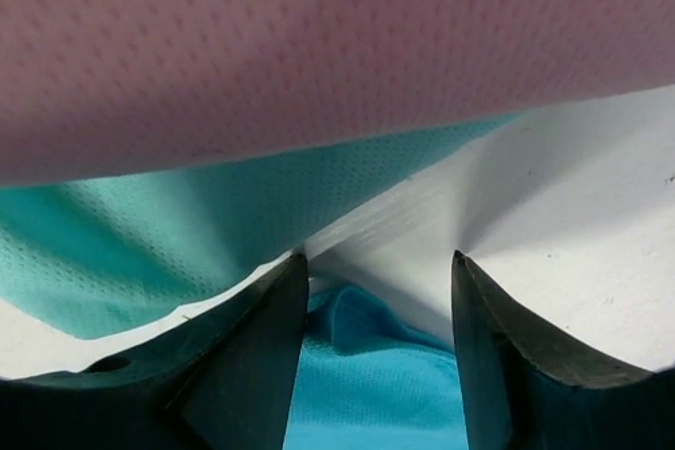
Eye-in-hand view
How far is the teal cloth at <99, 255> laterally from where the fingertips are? 50 millimeters to the left.
